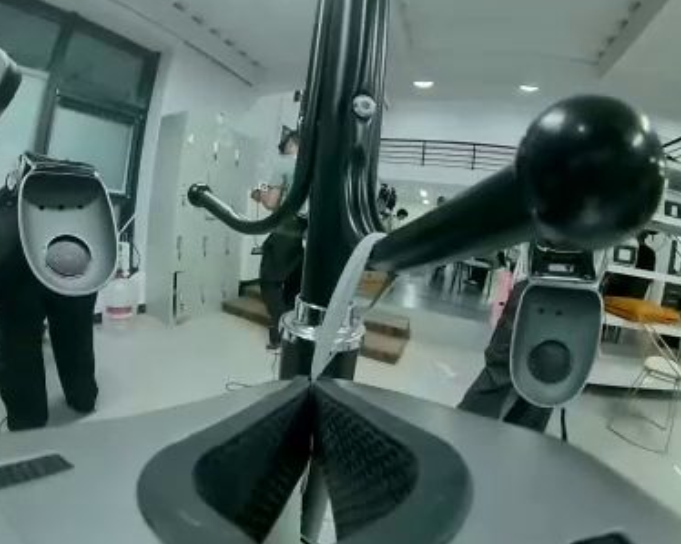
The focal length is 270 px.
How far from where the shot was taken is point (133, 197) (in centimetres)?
212.1

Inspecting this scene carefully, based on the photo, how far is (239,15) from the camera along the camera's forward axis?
1790 millimetres

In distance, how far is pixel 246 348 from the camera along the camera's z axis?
7.199ft

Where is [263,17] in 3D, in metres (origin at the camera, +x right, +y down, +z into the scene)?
(-0.660, -2.323, 1.836)

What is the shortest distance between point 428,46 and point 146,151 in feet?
9.544

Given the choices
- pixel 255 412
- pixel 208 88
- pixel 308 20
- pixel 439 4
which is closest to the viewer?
pixel 255 412

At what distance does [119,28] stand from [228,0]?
3.451 feet

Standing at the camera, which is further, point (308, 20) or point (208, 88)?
point (208, 88)

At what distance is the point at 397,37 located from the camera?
194.9 cm

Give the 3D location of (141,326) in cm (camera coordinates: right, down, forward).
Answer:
(-170.7, 51.4, 202.9)

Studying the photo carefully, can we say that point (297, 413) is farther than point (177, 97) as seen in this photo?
No

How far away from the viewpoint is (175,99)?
2031 millimetres

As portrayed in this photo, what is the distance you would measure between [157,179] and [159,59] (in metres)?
1.314

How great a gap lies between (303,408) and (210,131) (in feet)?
8.692

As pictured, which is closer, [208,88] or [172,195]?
[172,195]

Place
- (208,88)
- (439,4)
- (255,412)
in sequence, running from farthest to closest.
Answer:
(208,88), (439,4), (255,412)

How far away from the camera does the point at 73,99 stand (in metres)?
1.411

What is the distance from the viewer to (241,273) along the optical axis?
119.67 inches

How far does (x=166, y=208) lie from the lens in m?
2.011

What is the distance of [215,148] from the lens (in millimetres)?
2214

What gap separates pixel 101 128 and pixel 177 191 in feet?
3.411

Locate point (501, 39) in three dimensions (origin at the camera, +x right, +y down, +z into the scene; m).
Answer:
(1.501, -2.004, 1.788)

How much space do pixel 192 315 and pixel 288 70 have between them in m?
2.955
